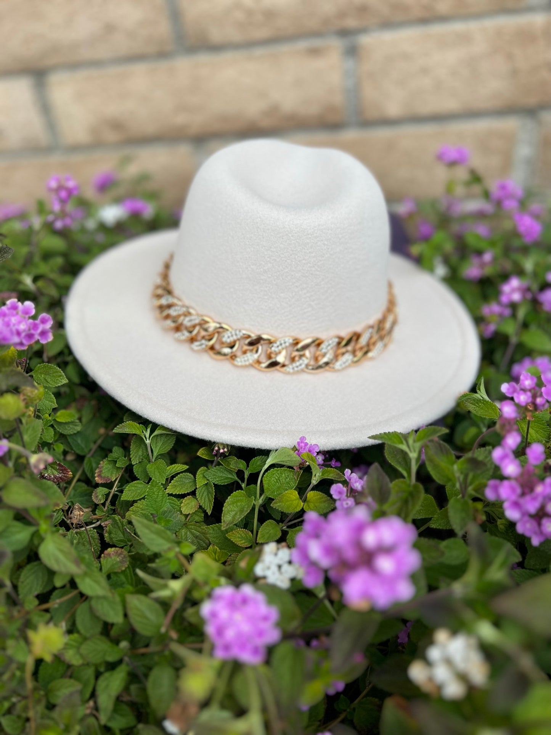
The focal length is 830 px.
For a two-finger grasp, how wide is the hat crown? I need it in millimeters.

176 millimeters

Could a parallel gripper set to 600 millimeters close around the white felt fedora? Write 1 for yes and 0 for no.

1

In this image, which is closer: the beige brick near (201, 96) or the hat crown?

the hat crown

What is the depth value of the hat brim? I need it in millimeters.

679 millimeters

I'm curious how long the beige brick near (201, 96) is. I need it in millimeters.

354 millimeters

